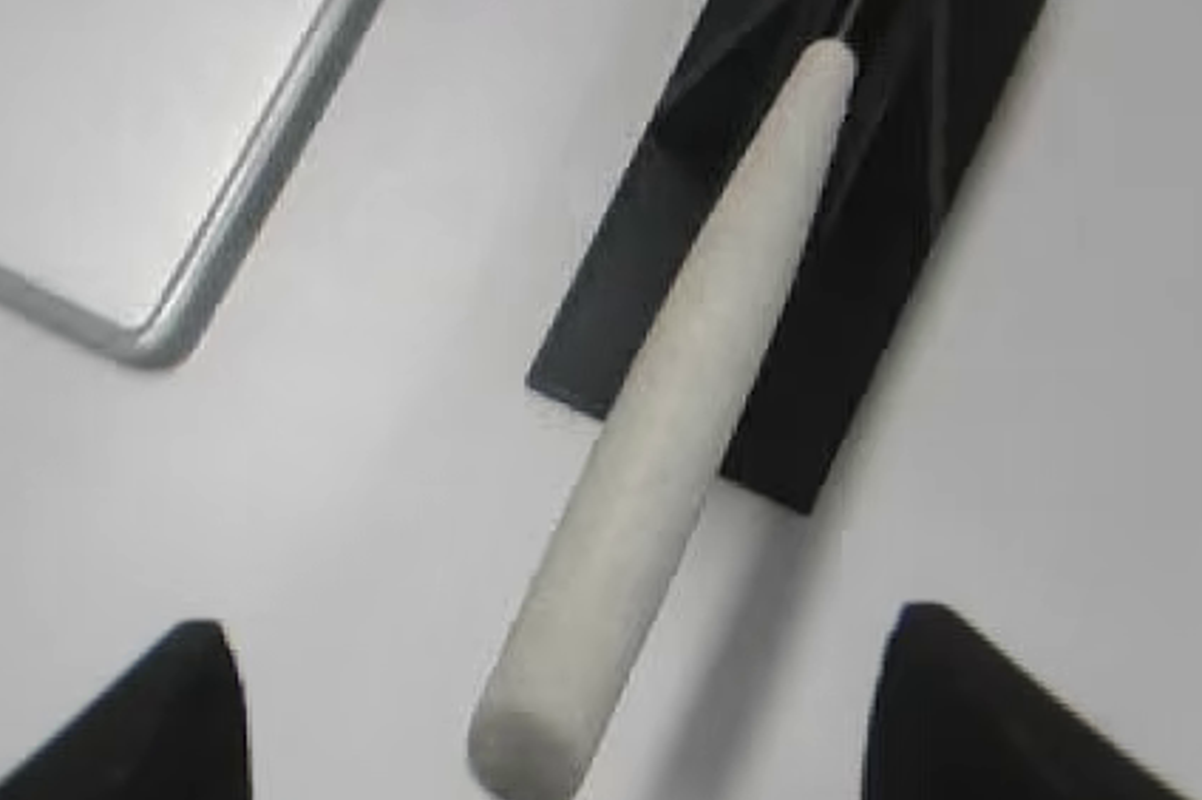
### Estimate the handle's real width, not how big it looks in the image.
Approximately 0.7 inches

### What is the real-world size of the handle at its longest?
Approximately 5.2 inches

